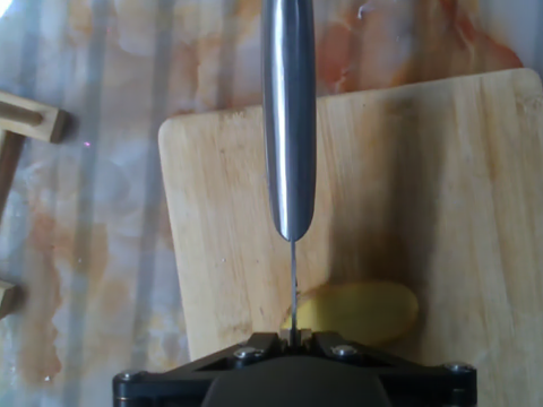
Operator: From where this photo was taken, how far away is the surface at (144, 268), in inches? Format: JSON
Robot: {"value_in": 12.9}
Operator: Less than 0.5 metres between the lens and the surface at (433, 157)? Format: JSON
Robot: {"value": true}
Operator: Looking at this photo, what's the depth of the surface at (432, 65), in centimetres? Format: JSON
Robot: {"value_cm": 31.9}
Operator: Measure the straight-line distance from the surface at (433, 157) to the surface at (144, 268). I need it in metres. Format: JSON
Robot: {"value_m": 0.192}
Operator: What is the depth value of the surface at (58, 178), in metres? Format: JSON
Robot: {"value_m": 0.325}
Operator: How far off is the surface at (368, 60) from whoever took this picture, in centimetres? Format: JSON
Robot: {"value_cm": 31.9}
